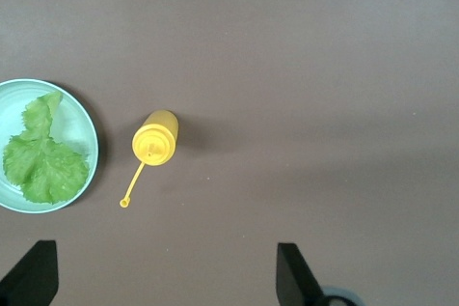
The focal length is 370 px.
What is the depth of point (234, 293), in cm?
59.6
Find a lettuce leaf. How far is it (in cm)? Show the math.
Location: (50, 172)
Edge pixels: (24, 111), (57, 201)
Apparent size = √((57 − 24)² + (201 − 111)²) = 96 px
Physical size ≈ 14.1 cm
Depth = focal length × physical size / apparent size = 370 × 14.1 / 96 = 54.3 cm
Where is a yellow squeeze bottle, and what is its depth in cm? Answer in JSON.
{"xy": [155, 138], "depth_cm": 40.7}
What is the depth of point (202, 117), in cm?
55.3
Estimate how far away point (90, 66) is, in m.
0.543
